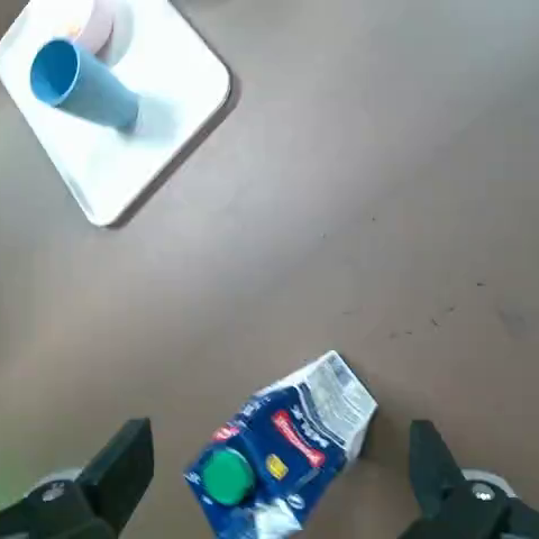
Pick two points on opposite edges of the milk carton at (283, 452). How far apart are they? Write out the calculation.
Real span ≈ 7.7 cm
Opposite edges: (241, 409), (323, 493)
Span in the image = √((323 − 241)² + (493 − 409)²) = 117 px
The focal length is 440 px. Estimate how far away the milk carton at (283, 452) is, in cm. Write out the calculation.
Distance = focal length × real span ÷ span in the image = 440 × 7.7 ÷ 117 = 29.0 cm
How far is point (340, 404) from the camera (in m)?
0.379
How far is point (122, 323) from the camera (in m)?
0.554
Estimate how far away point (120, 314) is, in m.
0.556
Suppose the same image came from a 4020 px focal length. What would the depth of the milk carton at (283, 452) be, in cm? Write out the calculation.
Distance = focal length × real span ÷ span in the image = 4020 × 7.7 ÷ 117 = 264.6 cm
